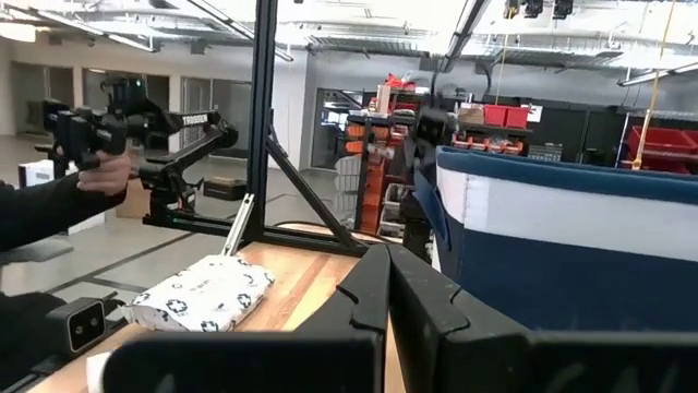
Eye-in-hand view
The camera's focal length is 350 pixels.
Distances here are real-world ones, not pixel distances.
The estimated distance from point 179,39 to point 13,83 is 7.8 feet.
From the viewpoint of this photo, point 343,322 is 0.2 feet away.
The camera sees point 610,153 at a depth of 12.2 feet.
In this photo, of point 576,85 and point 238,268, the one closer to the camera is point 238,268.
Along the camera's viewing axis, point 179,39 is 16.6 feet out.
